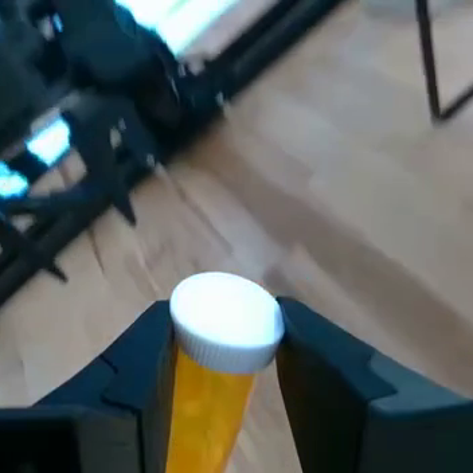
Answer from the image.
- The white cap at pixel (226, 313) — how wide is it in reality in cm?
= 2.4
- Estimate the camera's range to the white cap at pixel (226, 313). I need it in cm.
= 9.3
